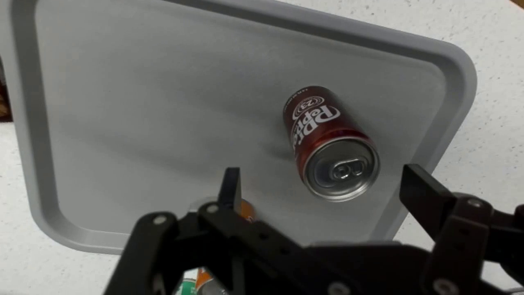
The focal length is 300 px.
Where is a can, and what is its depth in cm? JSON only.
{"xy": [335, 154], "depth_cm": 20.2}
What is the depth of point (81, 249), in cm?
34.6
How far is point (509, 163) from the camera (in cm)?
35.0
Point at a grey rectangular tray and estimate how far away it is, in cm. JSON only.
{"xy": [153, 82], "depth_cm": 27.2}
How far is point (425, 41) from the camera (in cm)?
25.7
